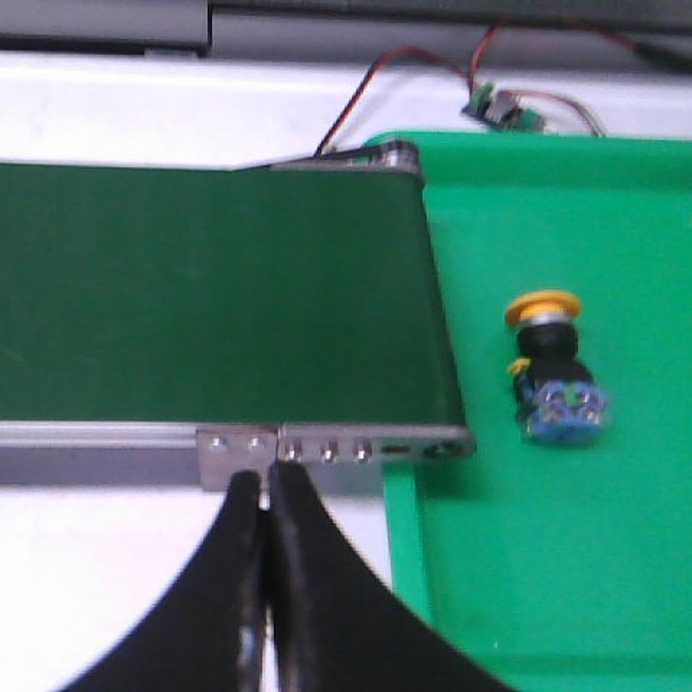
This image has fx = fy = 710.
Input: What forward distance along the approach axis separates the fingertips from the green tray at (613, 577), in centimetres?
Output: To be level with the green tray at (613, 577), the gripper must still advance 16.4 cm.
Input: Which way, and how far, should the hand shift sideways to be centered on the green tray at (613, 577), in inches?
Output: The off-center distance of the green tray at (613, 577) from the gripper centerline is 6.0 in to the right.
